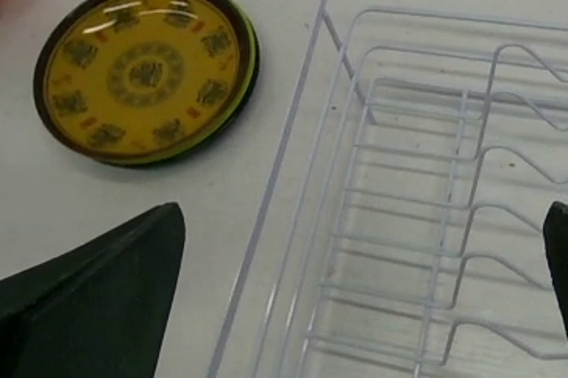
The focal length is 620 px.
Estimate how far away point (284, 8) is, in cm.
46.7
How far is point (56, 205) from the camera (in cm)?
40.9
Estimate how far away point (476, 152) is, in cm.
39.6
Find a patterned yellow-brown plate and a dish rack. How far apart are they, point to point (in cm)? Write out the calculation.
Patterned yellow-brown plate: pixel (145, 72), depth ≈ 43.4 cm
Dish rack: pixel (392, 358), depth ≈ 34.4 cm
Gap across the image ≈ 24.0 cm
Depth gap = 43.4 - 34.4 = 9.0 cm
Straight-line distance = √(gap across the image² + depth gap²) = √(24.0² + 9.0²) = 25.6 cm
